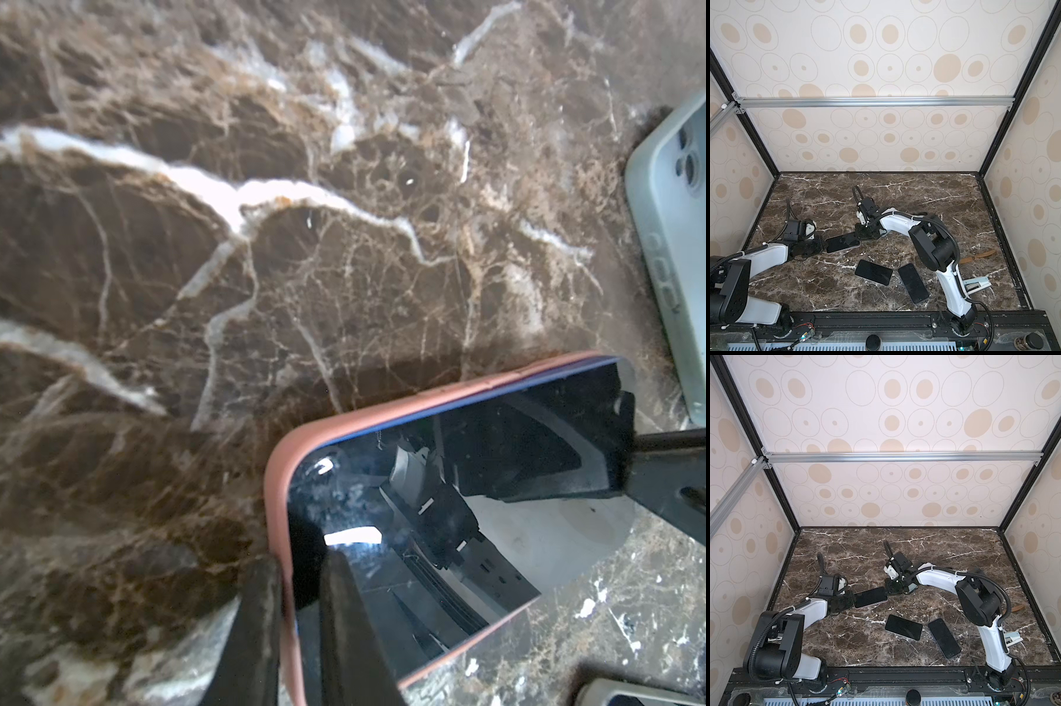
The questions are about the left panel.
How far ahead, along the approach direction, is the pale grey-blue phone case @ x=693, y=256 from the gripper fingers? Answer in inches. Estimated 5.3 inches.
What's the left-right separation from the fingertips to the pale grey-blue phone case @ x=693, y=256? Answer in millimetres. Approximately 202 millimetres right.
